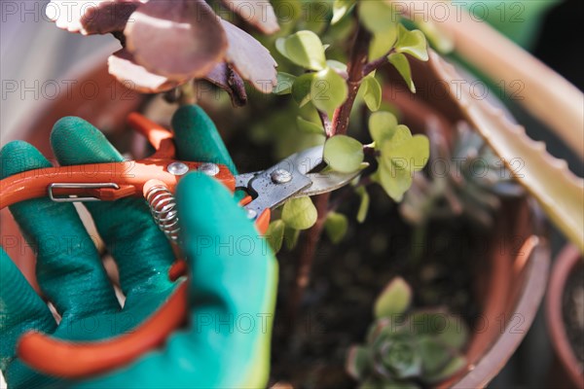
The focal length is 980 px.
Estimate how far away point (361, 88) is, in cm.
44.0
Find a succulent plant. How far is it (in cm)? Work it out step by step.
Location: (459, 181)
Edge pixels: (400, 204), (519, 159)
Apparent size = sqrt((519 - 400)^2 + (204 - 159)^2) = 127 px
Real size ≈ 7.5 cm
Distance from the camera = focal length * real size / apparent size = 980 * 7.5 / 127 = 57.9 cm
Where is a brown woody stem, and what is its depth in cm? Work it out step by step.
Location: (324, 199)
Edge pixels: (292, 325), (362, 27)
Apparent size = sqrt((362 - 292)^2 + (325 - 27)^2) = 306 px
Real size ≈ 13.9 cm
Distance from the camera = focal length * real size / apparent size = 980 * 13.9 / 306 = 44.5 cm
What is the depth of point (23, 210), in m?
0.42
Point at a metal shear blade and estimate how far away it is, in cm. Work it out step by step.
Location: (290, 181)
Edge pixels: (237, 188), (359, 170)
Apparent size = sqrt((359 - 237)^2 + (188 - 170)^2) = 123 px
Real size ≈ 5.5 cm
Distance from the camera = focal length * real size / apparent size = 980 * 5.5 / 123 = 43.8 cm
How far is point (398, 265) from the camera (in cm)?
62.0
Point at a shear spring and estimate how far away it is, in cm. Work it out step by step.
Location: (164, 210)
Edge pixels: (155, 186), (175, 242)
Apparent size = sqrt((175 - 155)^2 + (242 - 186)^2) = 59 px
Real size ≈ 2.5 cm
Distance from the camera = focal length * real size / apparent size = 980 * 2.5 / 59 = 41.5 cm
